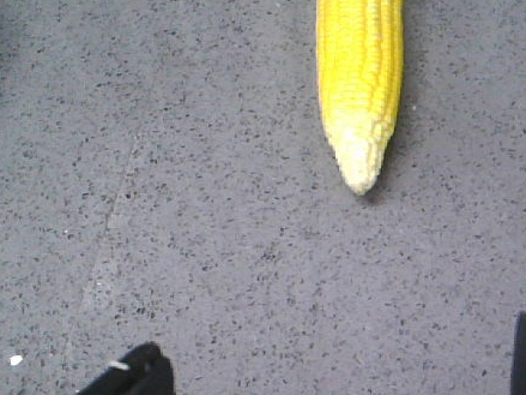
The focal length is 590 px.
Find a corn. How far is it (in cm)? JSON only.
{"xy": [358, 27], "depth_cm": 31.1}
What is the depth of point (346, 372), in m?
0.261
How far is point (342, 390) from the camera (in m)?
0.257
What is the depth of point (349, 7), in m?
0.319
